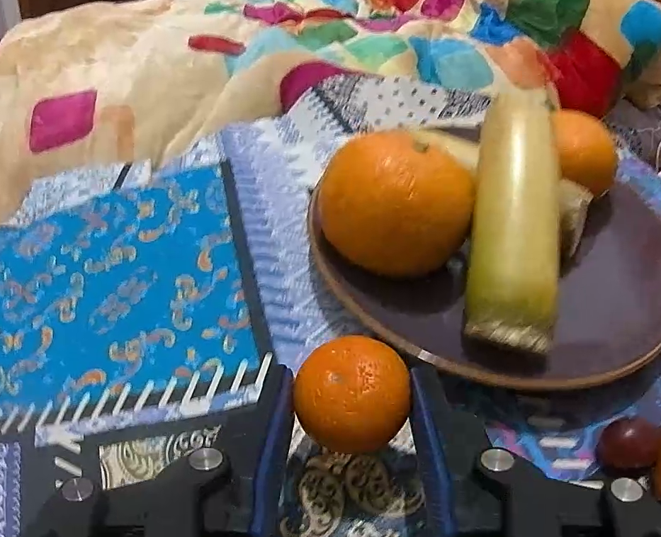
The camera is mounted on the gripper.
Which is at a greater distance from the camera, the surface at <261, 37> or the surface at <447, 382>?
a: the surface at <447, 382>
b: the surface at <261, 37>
b
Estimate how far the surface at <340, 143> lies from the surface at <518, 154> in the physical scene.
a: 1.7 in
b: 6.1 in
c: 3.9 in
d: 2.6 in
b
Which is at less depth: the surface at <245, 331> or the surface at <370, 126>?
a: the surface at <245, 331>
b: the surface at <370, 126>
a
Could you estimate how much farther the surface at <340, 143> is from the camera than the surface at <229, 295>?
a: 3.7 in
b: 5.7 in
a
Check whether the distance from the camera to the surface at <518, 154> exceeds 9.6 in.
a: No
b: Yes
a
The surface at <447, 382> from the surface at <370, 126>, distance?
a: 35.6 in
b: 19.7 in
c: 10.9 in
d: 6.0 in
c
